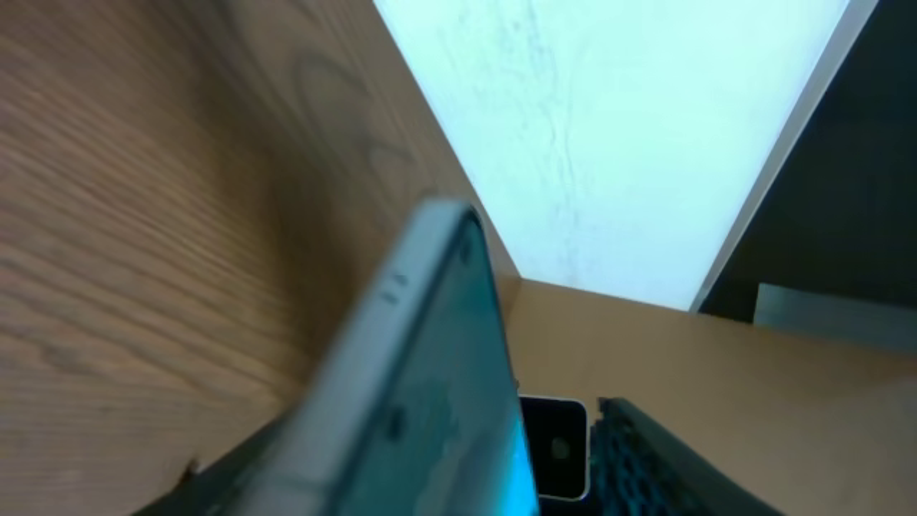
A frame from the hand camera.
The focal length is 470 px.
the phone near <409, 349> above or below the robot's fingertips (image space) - above
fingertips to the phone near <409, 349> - 0.057 m
